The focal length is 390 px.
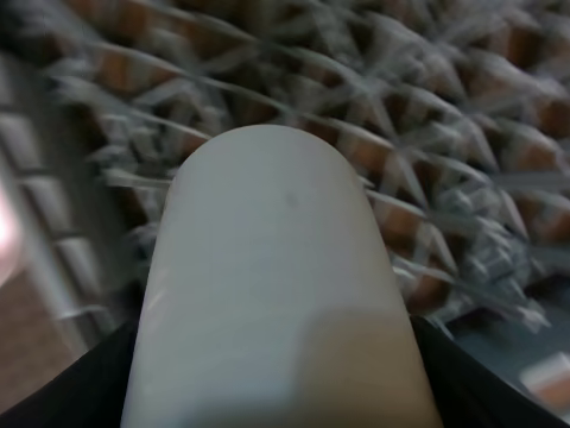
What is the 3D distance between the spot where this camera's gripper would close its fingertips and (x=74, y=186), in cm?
19.8

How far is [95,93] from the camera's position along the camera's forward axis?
0.266 m

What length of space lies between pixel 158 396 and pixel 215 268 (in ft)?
0.082

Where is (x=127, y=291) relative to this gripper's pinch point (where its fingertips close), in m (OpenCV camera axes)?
(-0.096, 0.015, 0.146)

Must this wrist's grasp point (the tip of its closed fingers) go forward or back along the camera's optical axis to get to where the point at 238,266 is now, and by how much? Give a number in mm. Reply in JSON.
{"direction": "back", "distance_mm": 19}

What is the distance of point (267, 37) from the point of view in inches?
10.50

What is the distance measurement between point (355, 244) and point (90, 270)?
18.1 cm

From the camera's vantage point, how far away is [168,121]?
0.866ft

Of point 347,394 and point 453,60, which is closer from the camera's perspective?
point 347,394

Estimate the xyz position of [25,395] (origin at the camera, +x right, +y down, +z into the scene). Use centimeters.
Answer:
(-20.1, 14.1, 28.8)

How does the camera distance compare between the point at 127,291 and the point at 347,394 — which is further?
the point at 127,291

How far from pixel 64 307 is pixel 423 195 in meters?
0.234

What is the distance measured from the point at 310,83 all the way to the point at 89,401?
0.800 ft

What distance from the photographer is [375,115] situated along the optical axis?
27.2cm

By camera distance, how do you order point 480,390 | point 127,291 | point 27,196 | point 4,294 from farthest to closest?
1. point 4,294
2. point 127,291
3. point 27,196
4. point 480,390

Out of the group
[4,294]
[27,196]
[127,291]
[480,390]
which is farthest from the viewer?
[4,294]

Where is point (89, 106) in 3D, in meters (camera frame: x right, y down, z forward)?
(-0.139, -0.077, 0.267)

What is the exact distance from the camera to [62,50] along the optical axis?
264 millimetres

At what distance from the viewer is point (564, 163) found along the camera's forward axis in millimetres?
276

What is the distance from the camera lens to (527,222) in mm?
277

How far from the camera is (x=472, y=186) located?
274mm

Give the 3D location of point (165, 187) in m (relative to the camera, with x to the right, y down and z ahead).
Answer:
(-0.085, -0.019, 0.269)

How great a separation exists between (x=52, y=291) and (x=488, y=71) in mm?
303

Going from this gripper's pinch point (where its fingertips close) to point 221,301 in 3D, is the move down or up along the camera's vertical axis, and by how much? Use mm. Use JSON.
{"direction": "up", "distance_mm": 18}

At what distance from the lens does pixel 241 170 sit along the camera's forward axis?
0.092m

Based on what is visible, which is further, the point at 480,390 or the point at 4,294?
the point at 4,294
